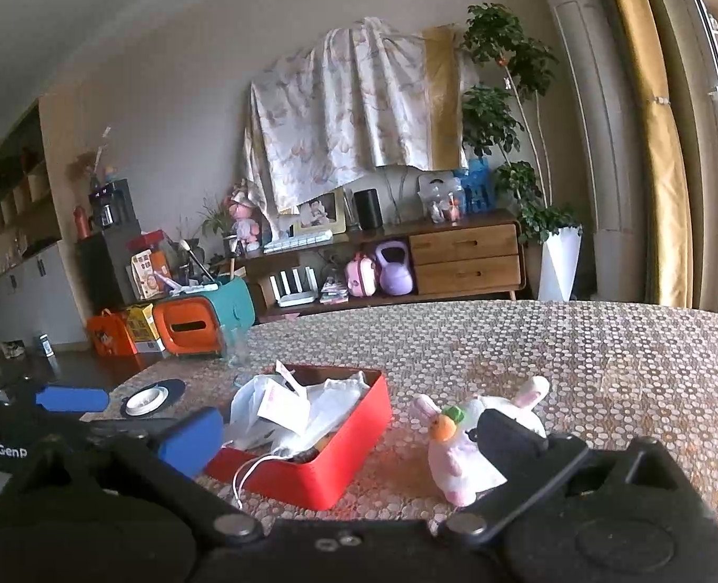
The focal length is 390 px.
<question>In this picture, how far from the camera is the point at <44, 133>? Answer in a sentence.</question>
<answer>Relative to the camera, the point at <44, 133> sits at a depth of 7.5 feet.</answer>
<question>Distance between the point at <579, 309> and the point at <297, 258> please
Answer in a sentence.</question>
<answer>The point at <297, 258> lies at a distance from the point at <579, 309> of about 5.6 feet.</answer>
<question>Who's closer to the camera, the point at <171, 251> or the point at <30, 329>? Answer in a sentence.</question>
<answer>Comparing the point at <171, 251> with the point at <30, 329>, the nearer to the camera is the point at <171, 251>.</answer>
